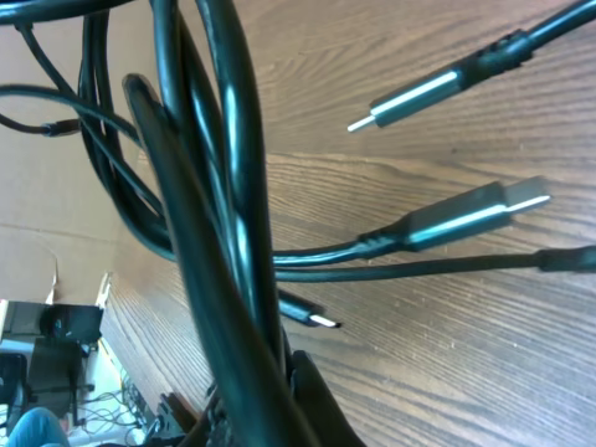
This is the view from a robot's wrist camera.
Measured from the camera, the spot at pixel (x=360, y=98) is 405 mm away.
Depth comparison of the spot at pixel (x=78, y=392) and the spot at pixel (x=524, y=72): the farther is the spot at pixel (x=78, y=392).
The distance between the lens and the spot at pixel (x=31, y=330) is 3263 mm.
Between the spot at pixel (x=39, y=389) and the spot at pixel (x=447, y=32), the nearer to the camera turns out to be the spot at pixel (x=447, y=32).
